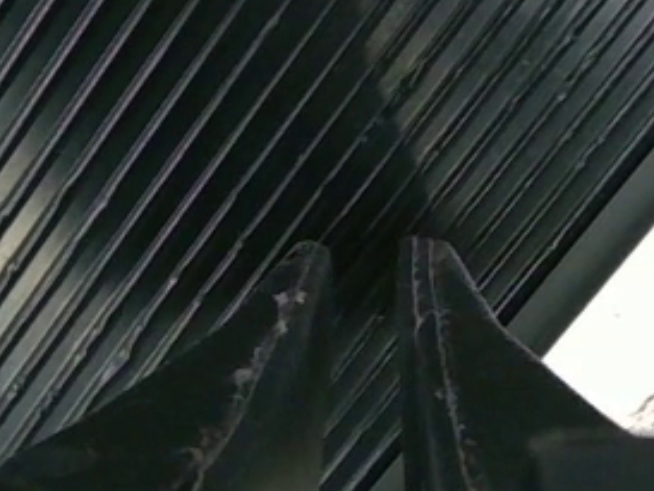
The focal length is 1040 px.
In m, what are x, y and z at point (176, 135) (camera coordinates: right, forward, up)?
(-0.020, 0.142, 0.015)

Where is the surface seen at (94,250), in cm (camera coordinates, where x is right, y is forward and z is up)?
(-3.2, 14.8, 0.0)

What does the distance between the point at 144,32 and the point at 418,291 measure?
0.050m

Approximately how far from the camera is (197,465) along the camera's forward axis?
0.239ft

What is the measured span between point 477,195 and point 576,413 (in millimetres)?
69

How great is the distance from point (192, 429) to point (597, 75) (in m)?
0.087

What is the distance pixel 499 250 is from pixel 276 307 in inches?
2.02

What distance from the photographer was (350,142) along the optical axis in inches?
5.67

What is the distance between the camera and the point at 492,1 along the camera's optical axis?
0.137m

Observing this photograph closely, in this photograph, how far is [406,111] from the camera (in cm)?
14.3

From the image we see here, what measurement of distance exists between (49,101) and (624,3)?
0.079 metres

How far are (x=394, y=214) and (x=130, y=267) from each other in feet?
0.124

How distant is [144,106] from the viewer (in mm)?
140

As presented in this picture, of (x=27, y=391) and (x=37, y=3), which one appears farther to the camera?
(x=27, y=391)

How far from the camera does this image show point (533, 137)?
14.7cm

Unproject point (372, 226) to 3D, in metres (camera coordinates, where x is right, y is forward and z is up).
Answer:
(0.007, 0.150, 0.003)

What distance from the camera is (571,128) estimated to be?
0.147 m

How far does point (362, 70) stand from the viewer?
140 millimetres

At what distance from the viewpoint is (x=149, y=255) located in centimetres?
14.9
